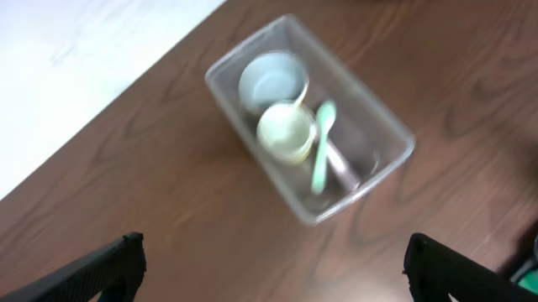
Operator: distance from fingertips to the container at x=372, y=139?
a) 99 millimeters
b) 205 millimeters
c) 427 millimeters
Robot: c) 427 millimeters
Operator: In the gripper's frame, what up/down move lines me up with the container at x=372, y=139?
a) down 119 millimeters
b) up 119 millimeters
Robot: a) down 119 millimeters
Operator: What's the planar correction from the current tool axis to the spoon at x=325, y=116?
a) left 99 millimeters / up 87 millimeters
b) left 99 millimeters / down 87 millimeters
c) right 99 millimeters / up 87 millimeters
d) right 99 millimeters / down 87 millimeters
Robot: d) right 99 millimeters / down 87 millimeters
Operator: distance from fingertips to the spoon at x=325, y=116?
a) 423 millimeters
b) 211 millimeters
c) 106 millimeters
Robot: a) 423 millimeters
